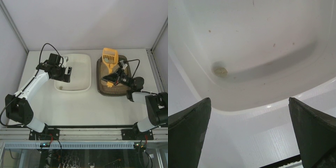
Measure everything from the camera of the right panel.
Distance the end effector must still advance to draw level with the tub seen at (278,42) (centimeters)? Round it. Don't use digits.
=> fifteen centimetres
What's the sideways correction so the jaws line up with the tub seen at (278,42) (centimeters)? Round it. Don't use digits.
=> right: six centimetres
